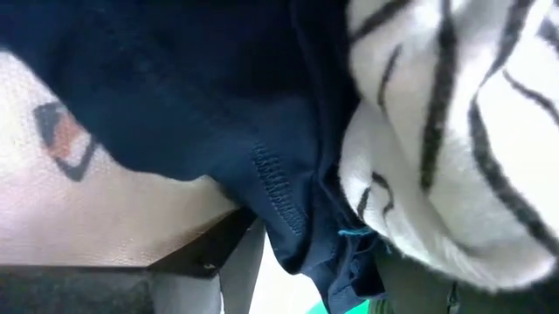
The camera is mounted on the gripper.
At what distance from the camera does the navy garment at pixel column 175, row 87 appear, in inches?
=> 2.8
At what distance from the camera does point column 437, row 296 appear, in inches?
=> 2.4
At what distance from the camera does point column 211, row 68 appear, in inches?
=> 2.9
At what distance from the camera does point column 191, row 194 appear, in inches?
=> 3.5
